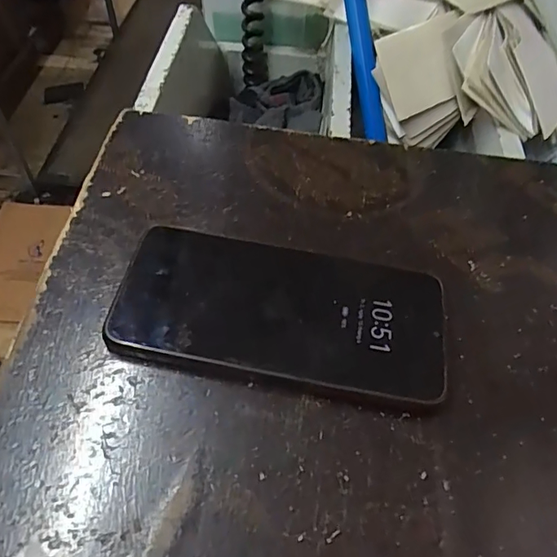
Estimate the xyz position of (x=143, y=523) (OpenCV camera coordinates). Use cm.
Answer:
(-5.4, 9.7, 20.1)

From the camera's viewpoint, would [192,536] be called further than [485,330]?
No

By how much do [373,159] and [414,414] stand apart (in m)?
0.170

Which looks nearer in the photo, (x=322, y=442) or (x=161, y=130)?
(x=322, y=442)

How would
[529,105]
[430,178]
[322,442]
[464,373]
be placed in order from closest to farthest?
1. [322,442]
2. [464,373]
3. [430,178]
4. [529,105]

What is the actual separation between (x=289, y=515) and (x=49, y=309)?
151 mm

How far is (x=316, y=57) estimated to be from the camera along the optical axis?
0.589 meters

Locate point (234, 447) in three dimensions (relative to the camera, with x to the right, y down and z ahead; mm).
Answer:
(-19, 73, 220)

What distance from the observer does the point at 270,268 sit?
0.261m

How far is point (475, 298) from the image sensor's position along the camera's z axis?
0.275 metres

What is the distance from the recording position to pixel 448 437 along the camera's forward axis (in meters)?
0.231

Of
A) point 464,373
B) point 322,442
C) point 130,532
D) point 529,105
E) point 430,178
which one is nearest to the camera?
point 130,532

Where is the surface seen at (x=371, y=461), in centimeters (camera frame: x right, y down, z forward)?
(4.0, 7.9, 22.2)

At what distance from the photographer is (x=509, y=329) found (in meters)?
0.266

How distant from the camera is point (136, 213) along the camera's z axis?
293 mm

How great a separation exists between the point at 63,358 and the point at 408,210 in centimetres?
21.0

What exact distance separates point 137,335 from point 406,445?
132mm

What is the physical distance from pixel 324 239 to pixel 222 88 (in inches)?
16.43

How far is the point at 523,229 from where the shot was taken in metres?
0.305

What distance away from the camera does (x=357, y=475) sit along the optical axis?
0.715ft

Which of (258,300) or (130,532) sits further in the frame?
(258,300)

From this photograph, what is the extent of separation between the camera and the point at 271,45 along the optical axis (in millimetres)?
589
